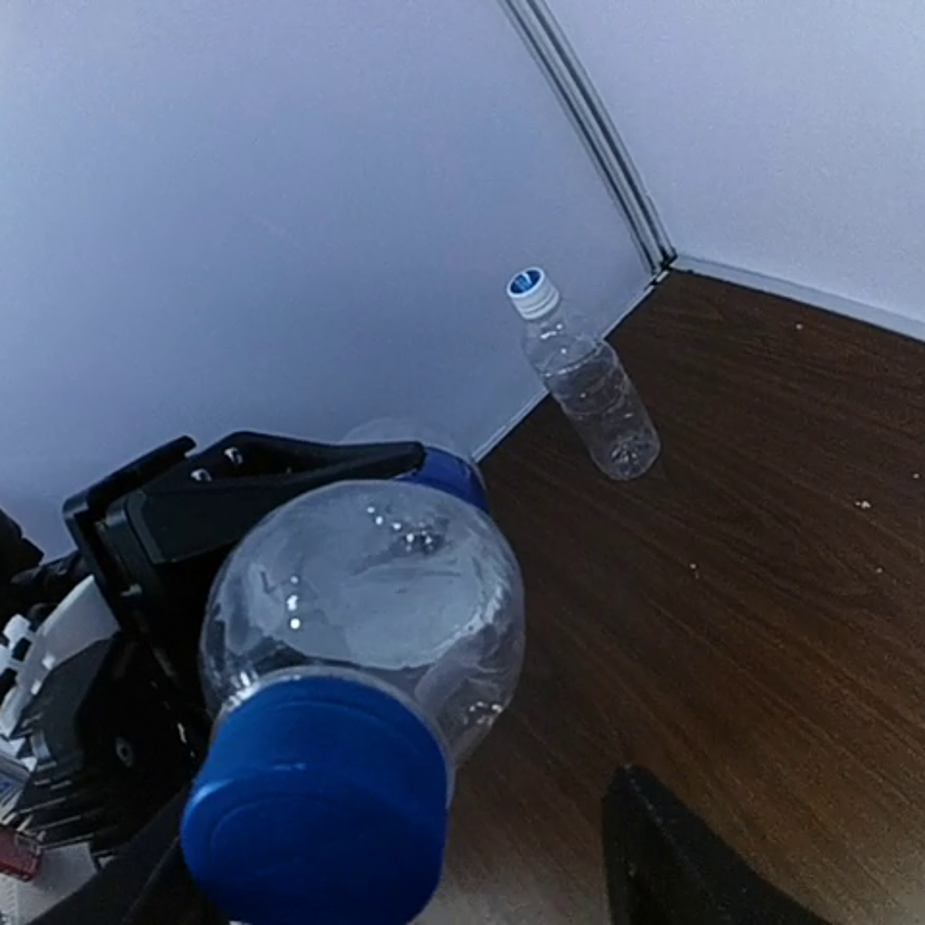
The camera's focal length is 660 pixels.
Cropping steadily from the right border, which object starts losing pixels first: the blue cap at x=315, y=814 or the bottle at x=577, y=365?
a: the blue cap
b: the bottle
b
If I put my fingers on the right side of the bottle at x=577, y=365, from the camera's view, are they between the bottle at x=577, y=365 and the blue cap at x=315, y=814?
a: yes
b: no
b
